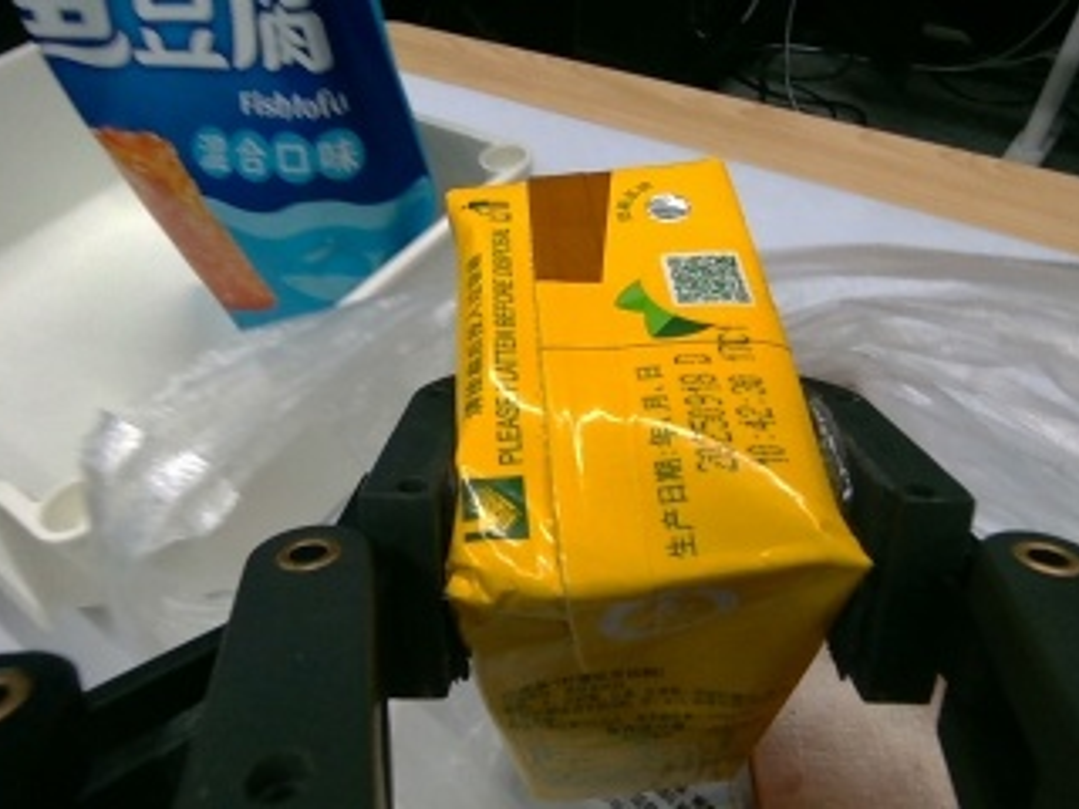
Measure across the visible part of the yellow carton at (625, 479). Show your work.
True size ≈ 3.2 cm
Opposite edges: (460, 503), (818, 452)
Apparent size = √((818 − 460)² + (503 − 452)²) = 362 px
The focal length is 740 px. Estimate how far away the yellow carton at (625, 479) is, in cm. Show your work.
Depth = focal length × true size ÷ apparent size = 740 × 3.2 ÷ 362 = 6.5 cm
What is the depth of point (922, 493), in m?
0.070
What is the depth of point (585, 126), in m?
0.431
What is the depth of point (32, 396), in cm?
31.9
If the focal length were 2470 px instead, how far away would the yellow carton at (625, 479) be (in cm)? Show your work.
Depth = focal length × true size ÷ apparent size = 2470 × 3.2 ÷ 362 = 21.8 cm
